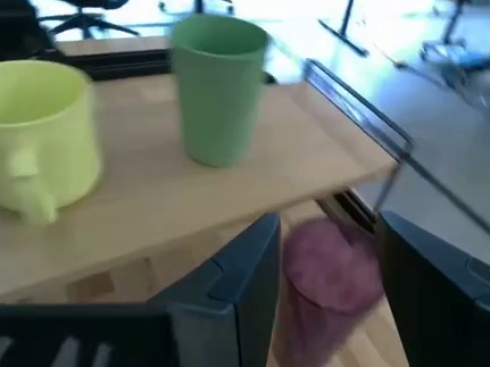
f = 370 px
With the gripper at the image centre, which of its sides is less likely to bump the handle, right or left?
right

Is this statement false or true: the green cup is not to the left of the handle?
true

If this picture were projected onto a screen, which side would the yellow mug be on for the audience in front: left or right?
left

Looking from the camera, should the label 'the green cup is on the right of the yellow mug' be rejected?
no

